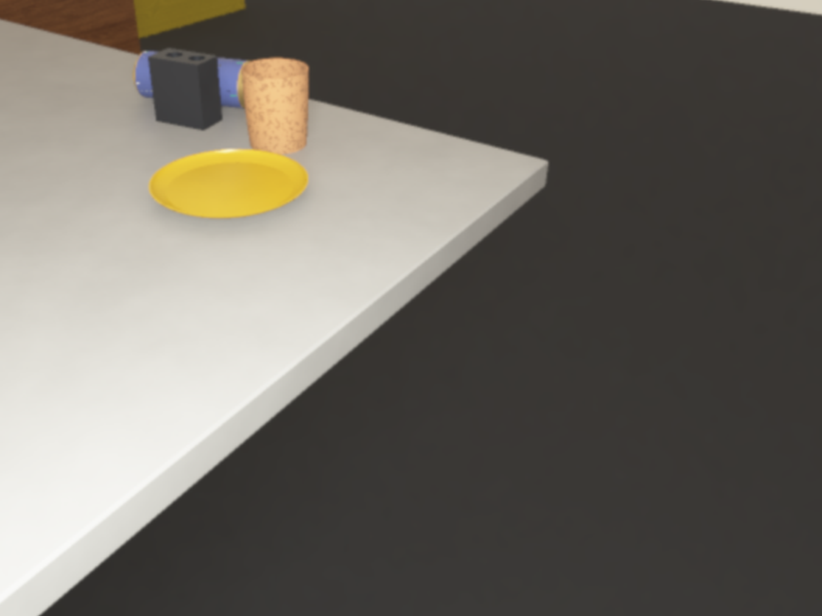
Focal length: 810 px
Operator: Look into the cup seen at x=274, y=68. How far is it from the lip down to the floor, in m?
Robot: 0.072
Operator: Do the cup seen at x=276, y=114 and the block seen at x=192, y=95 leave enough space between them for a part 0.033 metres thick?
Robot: Yes
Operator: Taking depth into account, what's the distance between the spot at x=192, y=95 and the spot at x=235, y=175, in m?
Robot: 0.140
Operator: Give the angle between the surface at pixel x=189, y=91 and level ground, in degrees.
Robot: 90
